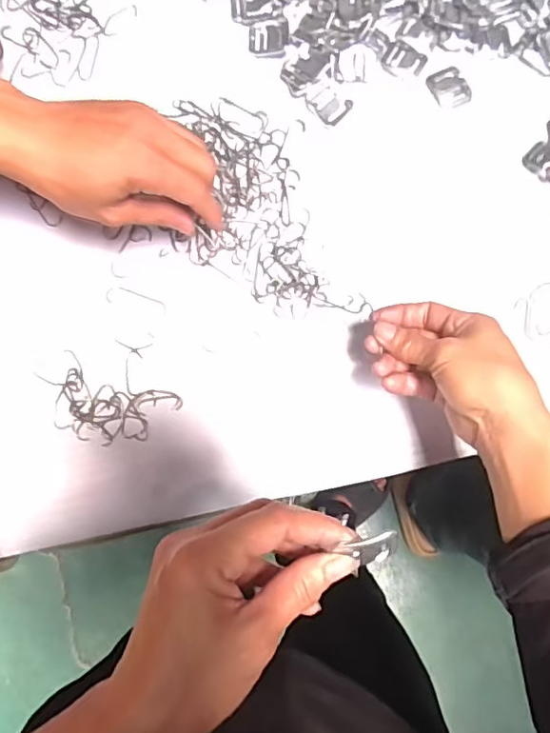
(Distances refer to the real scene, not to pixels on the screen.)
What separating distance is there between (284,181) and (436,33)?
185mm

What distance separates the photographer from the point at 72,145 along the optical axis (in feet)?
1.078

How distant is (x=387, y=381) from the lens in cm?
36.9

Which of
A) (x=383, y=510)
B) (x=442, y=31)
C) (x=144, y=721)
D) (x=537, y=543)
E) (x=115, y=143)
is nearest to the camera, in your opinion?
(x=144, y=721)

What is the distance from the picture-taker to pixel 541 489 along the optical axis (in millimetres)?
298

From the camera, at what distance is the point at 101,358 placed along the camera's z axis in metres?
0.426

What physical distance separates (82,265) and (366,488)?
84.7 centimetres

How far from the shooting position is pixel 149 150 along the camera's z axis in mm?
333

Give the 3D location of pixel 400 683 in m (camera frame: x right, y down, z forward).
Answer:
(0.106, 0.269, 0.489)

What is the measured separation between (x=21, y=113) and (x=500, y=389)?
0.315m

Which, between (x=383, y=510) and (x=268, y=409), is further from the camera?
(x=383, y=510)

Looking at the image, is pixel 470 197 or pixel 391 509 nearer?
pixel 470 197

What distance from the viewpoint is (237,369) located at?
43.1 cm

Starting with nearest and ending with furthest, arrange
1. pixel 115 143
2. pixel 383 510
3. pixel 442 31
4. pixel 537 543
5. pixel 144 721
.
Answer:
pixel 144 721
pixel 537 543
pixel 115 143
pixel 442 31
pixel 383 510

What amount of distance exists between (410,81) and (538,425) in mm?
319

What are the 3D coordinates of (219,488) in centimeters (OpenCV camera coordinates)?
(-4.1, 8.9, 42.0)

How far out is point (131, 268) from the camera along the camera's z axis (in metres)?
0.439

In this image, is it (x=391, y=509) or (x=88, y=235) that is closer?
(x=88, y=235)

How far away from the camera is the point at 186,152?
35.7 cm

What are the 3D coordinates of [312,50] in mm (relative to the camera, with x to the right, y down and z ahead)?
(30, -254, 463)

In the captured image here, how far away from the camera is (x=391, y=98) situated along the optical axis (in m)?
0.473

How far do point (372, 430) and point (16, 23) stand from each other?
42.9cm

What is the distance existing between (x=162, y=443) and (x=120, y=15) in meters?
0.347
